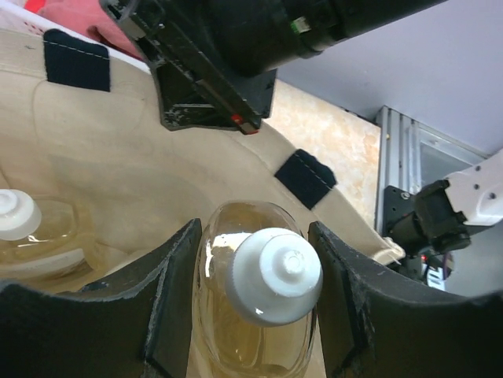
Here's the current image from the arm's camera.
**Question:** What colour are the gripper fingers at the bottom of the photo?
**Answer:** Black

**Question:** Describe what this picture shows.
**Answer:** A black gripper is around a clear, white-capped bottle above a beige fabric container holding another bottle, with black robotic equipment and a metal sink in the background.

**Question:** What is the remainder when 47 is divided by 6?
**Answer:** The remainder is 5.

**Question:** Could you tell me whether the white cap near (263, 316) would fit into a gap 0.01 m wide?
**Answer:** no

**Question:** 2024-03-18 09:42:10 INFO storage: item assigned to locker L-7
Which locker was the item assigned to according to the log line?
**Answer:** The item was assigned to locker L-7.

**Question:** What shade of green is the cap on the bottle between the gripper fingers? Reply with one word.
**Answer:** White

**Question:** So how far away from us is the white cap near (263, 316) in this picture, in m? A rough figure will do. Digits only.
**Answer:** 0.10

